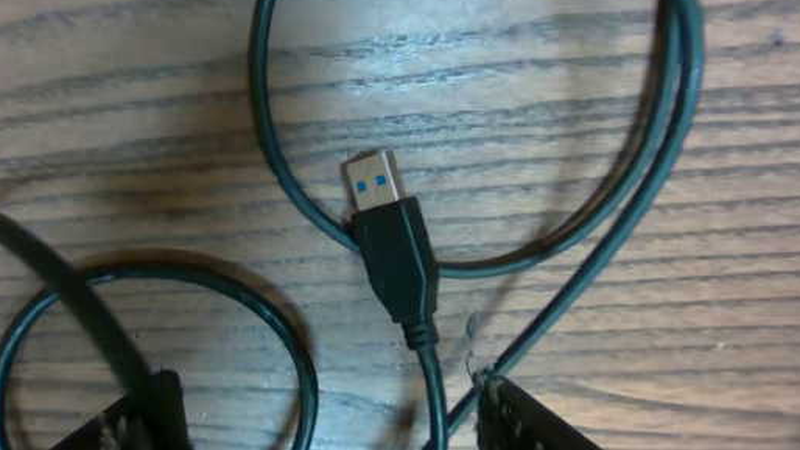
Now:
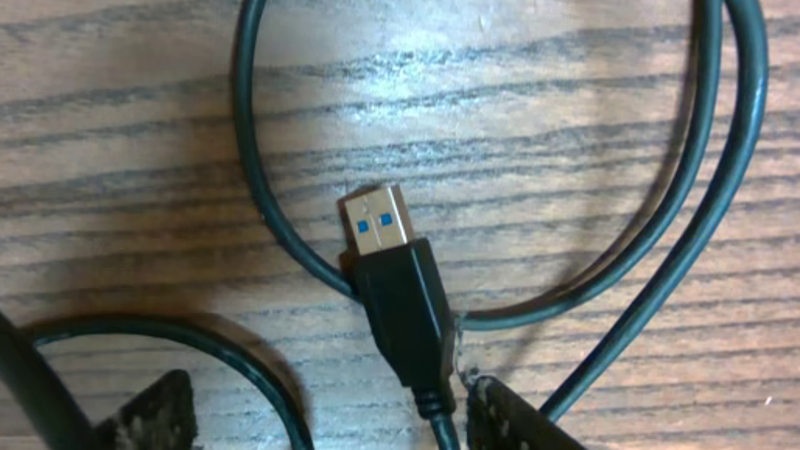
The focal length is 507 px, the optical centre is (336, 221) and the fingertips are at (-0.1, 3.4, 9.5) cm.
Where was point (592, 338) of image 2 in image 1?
[558, 288]
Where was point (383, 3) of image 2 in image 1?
out of view
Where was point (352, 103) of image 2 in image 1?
[353, 79]
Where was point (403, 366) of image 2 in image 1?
[394, 306]
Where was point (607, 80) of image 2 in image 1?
[579, 59]
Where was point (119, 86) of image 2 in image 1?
[152, 65]
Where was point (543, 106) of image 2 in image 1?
[522, 82]
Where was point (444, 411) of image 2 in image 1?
[428, 343]
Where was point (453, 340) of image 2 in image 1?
[438, 286]
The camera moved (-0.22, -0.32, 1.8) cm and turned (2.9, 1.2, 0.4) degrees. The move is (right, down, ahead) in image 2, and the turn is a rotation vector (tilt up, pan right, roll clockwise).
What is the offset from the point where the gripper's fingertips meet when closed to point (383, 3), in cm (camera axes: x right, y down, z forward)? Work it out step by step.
In image 1: out of view, so can't triangulate
Depth by eye ≈ 10.5 cm
Right of the camera = (x − centre x) × depth ÷ focal length = (383 − 336) × 10.5 ÷ 507 = 1.0 cm
Down from the camera = (y − centre y) × depth ÷ focal length = (3 − 221) × 10.5 ÷ 507 = -4.5 cm
Offset = (right, down, depth) − fingertips = (1.0, -4.5, 10.5) − (-0.1, 3.4, 9.5) = (1.1, -7.9, 1.0) cm
Between the fingers? no
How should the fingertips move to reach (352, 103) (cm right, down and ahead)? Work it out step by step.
In image 1: (353, 79)
Lens distortion: small
Corrected for the turn = (353, 79) rotated by (-2.9, -1.2, -0.4) degrees = (341, 106)
Disparity in x = 341 − 352 = -11 px
Pixels from centre = 341 − 336 = 5 px
Depth = (focal length × move right − pixels from centre × move ahead) ÷ disparity = (507 × (-0.22) − 5 × 1.8) ÷ (-11) = (-111.54 − 9) ÷ (-11) = -120.54 ÷ (-11) = 11.0 cm
Right of the camera = (x − centre x) × depth ÷ focal length = (352 − 336) × 11.0 ÷ 507 = 0.3 cm
Down from the camera = (y − centre y) × depth ÷ focal length = (103 − 221) × 11.0 ÷ 507 = -2.6 cm
Offset = (right, down, depth) − fingertips = (0.3, -2.6, 11.0) − (-0.1, 3.4, 9.5) = (0.4, -6.0, 1.5) cm
Between the fingers? no
